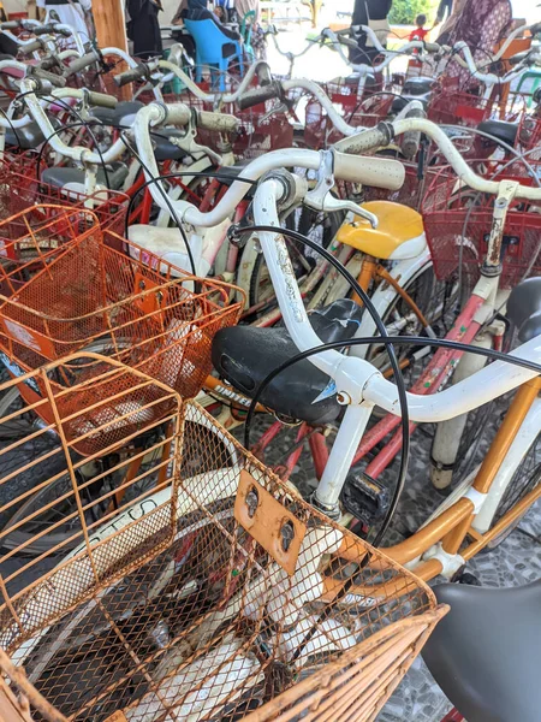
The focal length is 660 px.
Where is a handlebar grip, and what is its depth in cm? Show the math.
Pixel: (369, 171)
Edges: (334, 164), (404, 177)
Apparent size = √((404 - 334)² + (177 - 164)²) = 71 px
Real size ≈ 10.1 cm
Distance from the camera = focal length · real size / apparent size = 660 · 10.1 / 71 = 93.9 cm
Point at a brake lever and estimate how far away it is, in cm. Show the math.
Pixel: (326, 196)
Edges: (317, 173), (373, 228)
Apparent size = √((373 - 317)² + (228 - 173)²) = 78 px
Real size ≈ 10.6 cm
Distance from the camera = focal length · real size / apparent size = 660 · 10.6 / 78 = 89.7 cm
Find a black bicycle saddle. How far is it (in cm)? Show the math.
Pixel: (278, 348)
Edges: (217, 370), (354, 335)
Apparent size = √((354 - 217)² + (370 - 335)²) = 141 px
Real size ≈ 22.0 cm
Distance from the camera = focal length · real size / apparent size = 660 · 22.0 / 141 = 103.0 cm
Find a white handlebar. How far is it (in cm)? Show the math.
Pixel: (213, 95)
Edges: (136, 64), (249, 86)
Apparent size = √((249 - 136)² + (86 - 64)²) = 115 px
Real size ≈ 38.1 cm
Distance from the camera = focal length · real size / apparent size = 660 · 38.1 / 115 = 218.7 cm
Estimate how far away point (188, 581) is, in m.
1.12
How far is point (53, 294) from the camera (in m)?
1.37
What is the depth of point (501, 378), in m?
0.79
